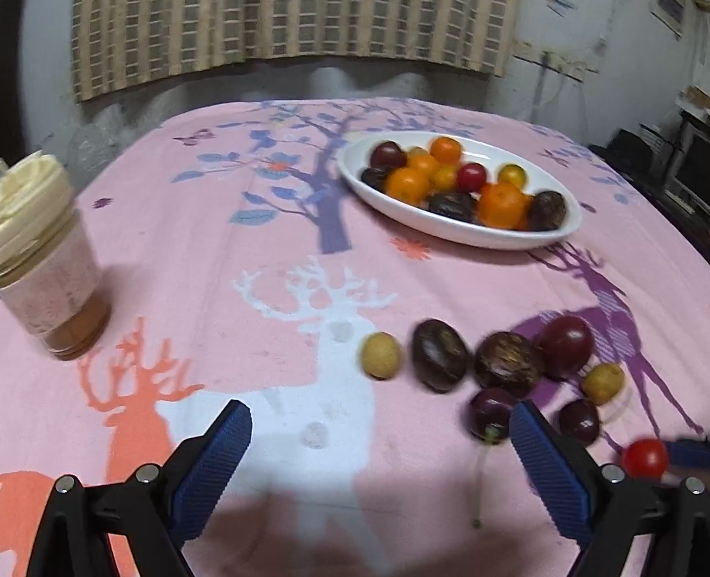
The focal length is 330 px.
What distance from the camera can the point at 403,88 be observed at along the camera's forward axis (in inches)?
37.58

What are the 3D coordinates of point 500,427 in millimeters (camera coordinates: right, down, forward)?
(67, 64, 134)

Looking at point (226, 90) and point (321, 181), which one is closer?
point (321, 181)

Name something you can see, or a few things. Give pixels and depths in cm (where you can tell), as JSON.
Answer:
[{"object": "loose fruits", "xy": [439, 355], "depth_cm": 15.9}, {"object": "cream lid", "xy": [23, 207]}]

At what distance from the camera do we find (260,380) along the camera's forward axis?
0.17m

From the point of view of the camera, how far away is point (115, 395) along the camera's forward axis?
0.15 m

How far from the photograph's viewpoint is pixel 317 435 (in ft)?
0.48

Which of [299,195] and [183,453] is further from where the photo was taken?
[299,195]

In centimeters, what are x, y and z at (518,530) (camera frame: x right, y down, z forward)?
(7.3, 11.0, 10.9)

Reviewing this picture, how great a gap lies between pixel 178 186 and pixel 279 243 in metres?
0.17

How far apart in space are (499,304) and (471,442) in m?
0.10

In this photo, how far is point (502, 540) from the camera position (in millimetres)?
106

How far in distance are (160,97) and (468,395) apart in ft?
3.99

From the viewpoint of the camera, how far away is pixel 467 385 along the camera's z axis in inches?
6.71

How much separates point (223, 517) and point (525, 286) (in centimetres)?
24.6

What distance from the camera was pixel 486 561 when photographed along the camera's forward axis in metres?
0.10

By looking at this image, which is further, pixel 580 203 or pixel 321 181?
pixel 580 203

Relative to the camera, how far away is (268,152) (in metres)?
0.39
